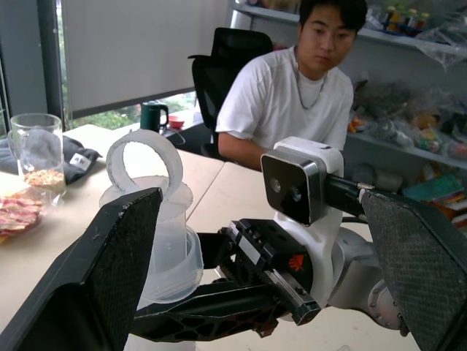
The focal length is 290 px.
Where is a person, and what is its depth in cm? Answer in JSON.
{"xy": [292, 95], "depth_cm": 92.5}
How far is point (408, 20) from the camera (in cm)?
127.6
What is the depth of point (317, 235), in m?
0.18
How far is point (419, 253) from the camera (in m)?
0.07
